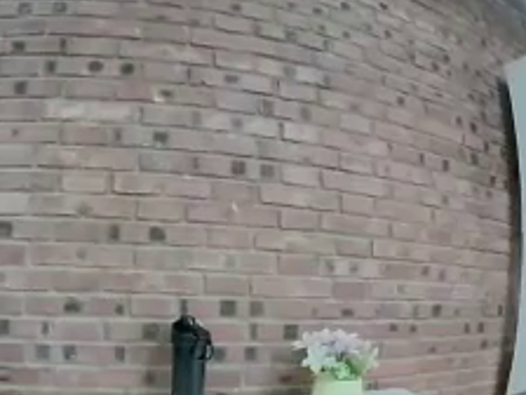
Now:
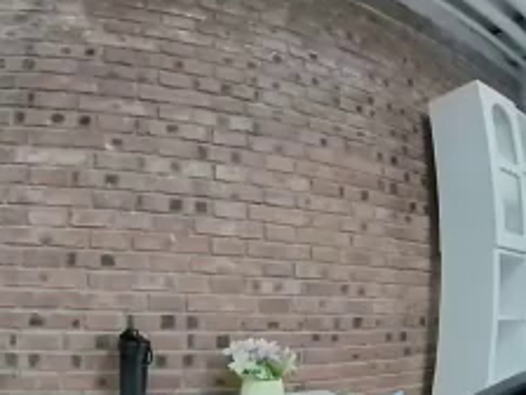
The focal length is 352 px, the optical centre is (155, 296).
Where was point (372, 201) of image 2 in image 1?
[453, 171]
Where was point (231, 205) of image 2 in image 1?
[302, 170]
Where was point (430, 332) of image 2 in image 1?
[508, 323]
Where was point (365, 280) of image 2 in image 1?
[446, 263]
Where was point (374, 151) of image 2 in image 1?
[453, 115]
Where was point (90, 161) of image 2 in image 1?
[135, 115]
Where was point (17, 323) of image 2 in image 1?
[50, 309]
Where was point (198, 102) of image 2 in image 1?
[260, 49]
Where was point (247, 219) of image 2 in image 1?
[321, 187]
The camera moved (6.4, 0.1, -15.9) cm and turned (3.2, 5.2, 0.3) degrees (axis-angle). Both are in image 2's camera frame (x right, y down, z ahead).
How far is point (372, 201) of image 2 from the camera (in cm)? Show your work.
In image 1: (453, 171)
Lens distortion: too large to triangulate
Depth by eye ≈ 116.5 cm
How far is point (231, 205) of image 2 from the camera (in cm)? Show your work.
In image 1: (302, 170)
Lens distortion: too large to triangulate
Depth by eye ≈ 104.6 cm
